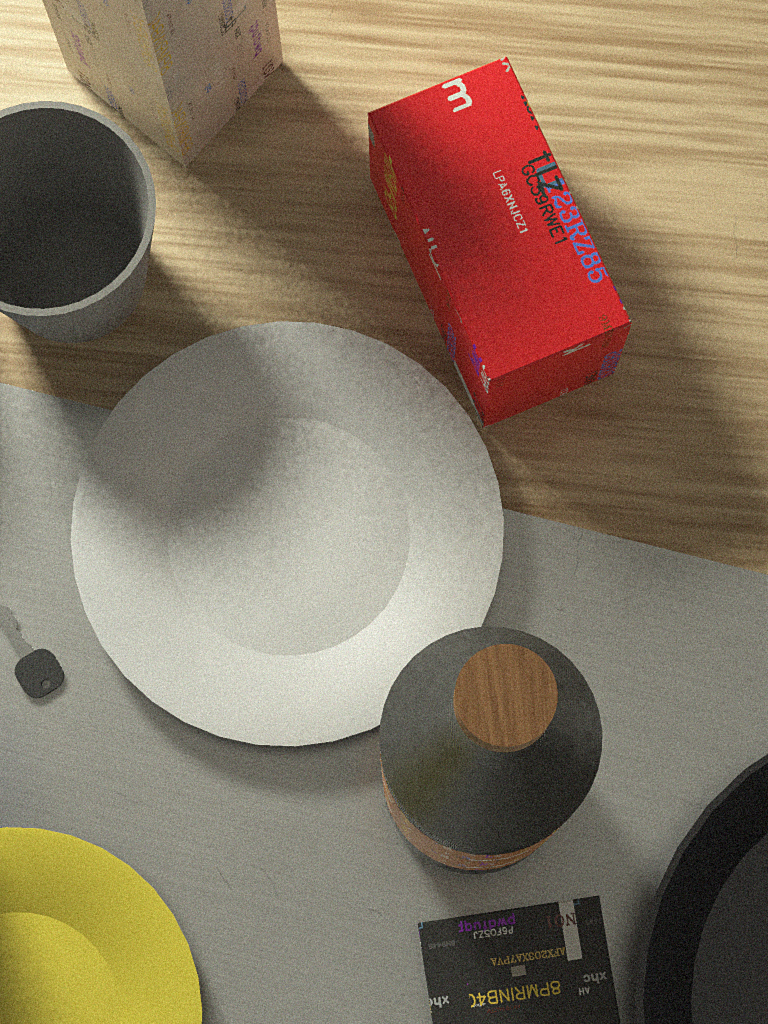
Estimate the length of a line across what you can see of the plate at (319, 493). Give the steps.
Actual size ≈ 18.2 cm
Edge pixels: (129, 678), (437, 380)
Size in pixels = √((437 − 129)² + (678 − 380)²) = 429 px
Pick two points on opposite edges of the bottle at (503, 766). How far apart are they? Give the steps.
Actual size ≈ 7.5 cm
Edge pixels: (404, 667), (561, 824)
Size in pixels = √((561 − 404)² + (824 − 667)²) = 222 px
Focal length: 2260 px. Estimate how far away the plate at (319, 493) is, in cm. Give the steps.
Depth = focal length × actual size ÷ size in pixels = 2260 × 18.2 ÷ 429 = 95.9 cm
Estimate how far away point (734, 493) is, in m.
0.976
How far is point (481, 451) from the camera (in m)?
0.964
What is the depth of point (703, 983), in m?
0.930
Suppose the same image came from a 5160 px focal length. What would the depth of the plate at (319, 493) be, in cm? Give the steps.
Depth = focal length × actual size ÷ size in pixels = 5160 × 18.2 ÷ 429 = 218.9 cm
